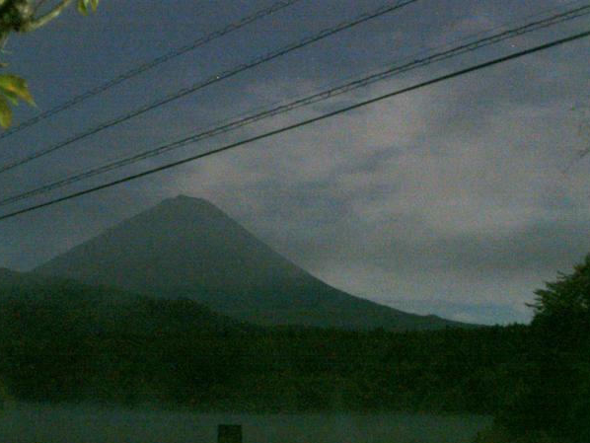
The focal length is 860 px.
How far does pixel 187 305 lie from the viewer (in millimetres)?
24415

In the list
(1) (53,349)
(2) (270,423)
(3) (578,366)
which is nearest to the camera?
(3) (578,366)

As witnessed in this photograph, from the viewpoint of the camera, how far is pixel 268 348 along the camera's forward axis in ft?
64.5

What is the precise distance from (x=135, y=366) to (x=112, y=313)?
3.60m

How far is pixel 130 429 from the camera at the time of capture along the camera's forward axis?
20238 mm

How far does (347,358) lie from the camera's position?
18.6 meters

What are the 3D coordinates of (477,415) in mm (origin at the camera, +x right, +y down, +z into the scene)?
(3581, 3824, 16907)

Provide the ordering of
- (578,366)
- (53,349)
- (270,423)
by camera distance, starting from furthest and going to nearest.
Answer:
(53,349)
(270,423)
(578,366)

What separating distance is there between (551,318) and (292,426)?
5.98 m

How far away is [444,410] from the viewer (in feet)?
56.9

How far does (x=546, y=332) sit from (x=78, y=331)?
1280cm

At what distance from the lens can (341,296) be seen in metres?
26.7

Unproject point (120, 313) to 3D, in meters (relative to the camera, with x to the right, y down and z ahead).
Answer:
(-4.99, 2.63, 24.52)

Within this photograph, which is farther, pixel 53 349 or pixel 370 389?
pixel 53 349

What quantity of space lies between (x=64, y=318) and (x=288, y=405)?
859cm

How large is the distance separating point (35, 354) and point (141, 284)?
8.30m

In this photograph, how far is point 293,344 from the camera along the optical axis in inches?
763

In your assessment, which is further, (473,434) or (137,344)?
(137,344)

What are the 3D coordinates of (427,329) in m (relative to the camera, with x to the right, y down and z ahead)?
(3.04, 2.46, 19.65)

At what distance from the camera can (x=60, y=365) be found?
2247 cm

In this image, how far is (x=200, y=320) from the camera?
931 inches

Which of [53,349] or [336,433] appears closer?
[336,433]

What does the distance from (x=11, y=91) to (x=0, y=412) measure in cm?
1990
